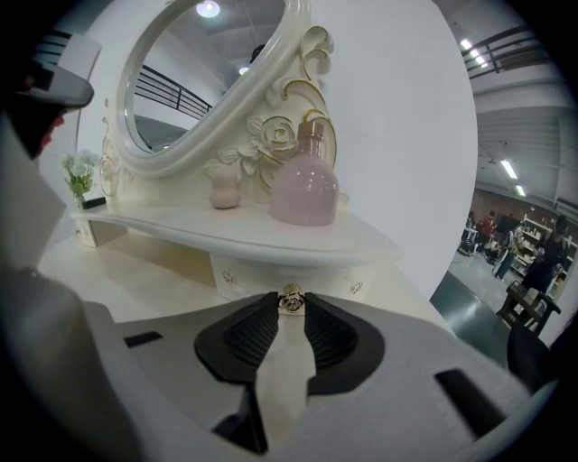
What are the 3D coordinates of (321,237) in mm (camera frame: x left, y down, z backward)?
(-26, 8, -113)

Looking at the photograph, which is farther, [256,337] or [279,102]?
[279,102]

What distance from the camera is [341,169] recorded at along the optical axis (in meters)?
0.205

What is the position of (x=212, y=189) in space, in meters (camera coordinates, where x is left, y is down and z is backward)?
(0.106, -0.052, -0.168)

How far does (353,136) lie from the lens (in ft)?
0.608

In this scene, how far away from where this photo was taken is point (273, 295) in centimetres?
10.1

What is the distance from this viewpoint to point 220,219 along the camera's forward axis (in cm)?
13.1

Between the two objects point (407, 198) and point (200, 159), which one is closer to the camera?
point (200, 159)

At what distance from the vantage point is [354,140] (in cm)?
18.8

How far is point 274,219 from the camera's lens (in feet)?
0.477

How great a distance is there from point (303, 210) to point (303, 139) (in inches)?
3.16

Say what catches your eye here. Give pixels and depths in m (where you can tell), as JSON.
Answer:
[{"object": "raised shelf", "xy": [272, 237], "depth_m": 0.104}, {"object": "pink bottle", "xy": [304, 185], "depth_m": 0.133}, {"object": "small vase", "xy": [223, 192], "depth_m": 0.168}, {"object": "drawer", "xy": [257, 277]}, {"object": "knob", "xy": [290, 300], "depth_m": 0.103}]

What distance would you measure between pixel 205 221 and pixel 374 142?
0.276 meters

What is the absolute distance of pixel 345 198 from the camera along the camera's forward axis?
0.214 m

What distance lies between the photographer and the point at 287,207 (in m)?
0.140

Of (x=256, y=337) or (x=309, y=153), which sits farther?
(x=309, y=153)

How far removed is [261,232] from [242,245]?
0.024 m

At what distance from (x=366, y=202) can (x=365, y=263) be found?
0.567 ft
